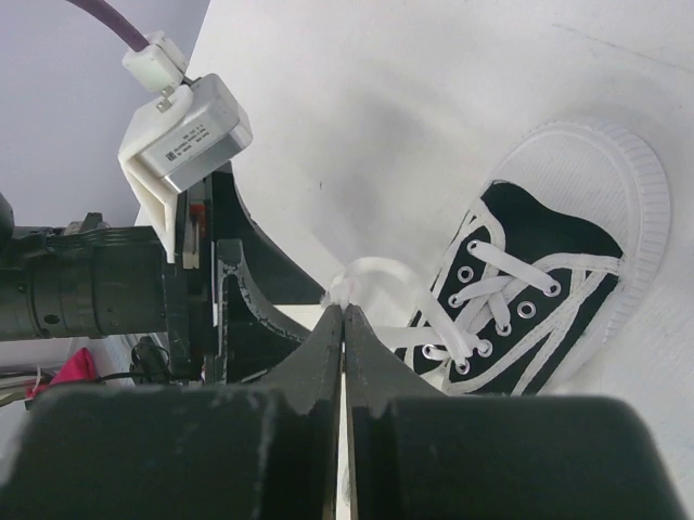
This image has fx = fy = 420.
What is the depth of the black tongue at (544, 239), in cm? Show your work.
Physical span ≈ 2.7 cm
Endpoints: (534, 261), (558, 213)
Apparent span = √((558 − 534)² + (261 − 213)²) = 54 px
Depth = focal length × physical span ÷ apparent span = 420 × 2.7 ÷ 54 = 21.0 cm
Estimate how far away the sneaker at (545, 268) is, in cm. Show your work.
Physical span ≈ 9.5 cm
Endpoints: (469, 211), (622, 326)
Apparent span = √((622 − 469)² + (326 − 211)²) = 191 px
Depth = focal length × physical span ÷ apparent span = 420 × 9.5 ÷ 191 = 20.9 cm
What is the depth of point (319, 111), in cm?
37.2
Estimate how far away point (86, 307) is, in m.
0.19
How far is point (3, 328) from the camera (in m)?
0.19
